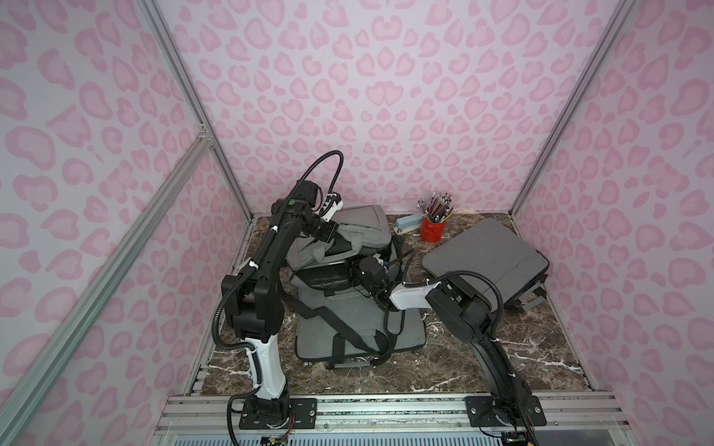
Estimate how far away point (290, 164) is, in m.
1.08
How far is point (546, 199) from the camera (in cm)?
107.1
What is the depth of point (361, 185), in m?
1.17
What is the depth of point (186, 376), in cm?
85.8
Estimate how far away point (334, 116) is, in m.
0.94
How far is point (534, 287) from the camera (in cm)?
96.6
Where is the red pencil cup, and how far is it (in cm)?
(430, 231), 107.4 cm
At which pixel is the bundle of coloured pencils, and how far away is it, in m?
(440, 208), 1.045 m
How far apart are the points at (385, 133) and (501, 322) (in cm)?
75.6
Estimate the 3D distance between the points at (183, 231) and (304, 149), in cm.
49.0
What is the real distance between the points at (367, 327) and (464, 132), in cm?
75.3
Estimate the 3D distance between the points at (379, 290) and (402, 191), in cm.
52.8
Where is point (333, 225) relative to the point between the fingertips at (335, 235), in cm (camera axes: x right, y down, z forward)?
0.6, -3.0, -10.6
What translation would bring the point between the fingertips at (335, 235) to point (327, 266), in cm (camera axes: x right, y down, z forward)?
-3.6, 10.7, 7.3
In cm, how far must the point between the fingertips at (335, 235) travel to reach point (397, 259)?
22.3
